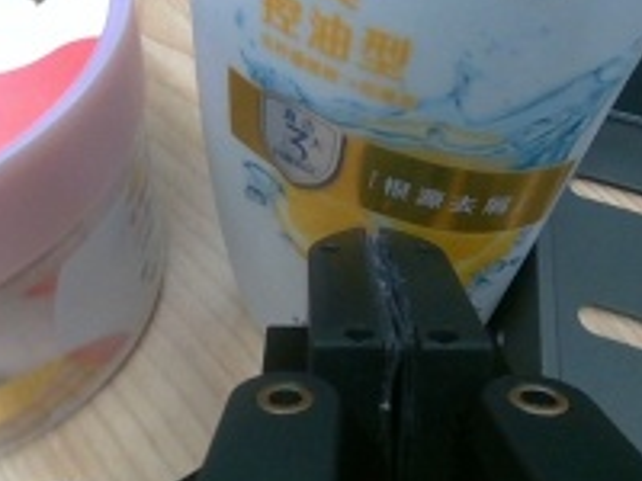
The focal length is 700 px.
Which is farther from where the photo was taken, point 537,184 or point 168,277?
point 168,277

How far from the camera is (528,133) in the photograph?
9.9 centimetres

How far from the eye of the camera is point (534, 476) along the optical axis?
61 mm

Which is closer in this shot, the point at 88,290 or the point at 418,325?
the point at 418,325

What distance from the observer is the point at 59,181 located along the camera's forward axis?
0.309 ft

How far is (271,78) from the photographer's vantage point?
8.6 centimetres

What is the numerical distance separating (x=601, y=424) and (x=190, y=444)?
0.291ft

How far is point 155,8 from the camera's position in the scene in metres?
0.217

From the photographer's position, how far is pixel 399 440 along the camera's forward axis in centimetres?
7.9

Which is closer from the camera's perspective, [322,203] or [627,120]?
[322,203]

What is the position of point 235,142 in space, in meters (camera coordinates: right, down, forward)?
(-0.012, -0.014, 0.097)

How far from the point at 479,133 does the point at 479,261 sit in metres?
0.018

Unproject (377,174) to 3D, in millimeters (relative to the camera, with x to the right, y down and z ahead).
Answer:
(7, -8, 90)

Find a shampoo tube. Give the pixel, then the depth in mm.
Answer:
[425,68], 93 mm

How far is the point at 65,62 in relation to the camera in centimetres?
9.5

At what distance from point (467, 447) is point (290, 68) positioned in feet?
0.156

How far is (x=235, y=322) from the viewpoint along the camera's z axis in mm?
152
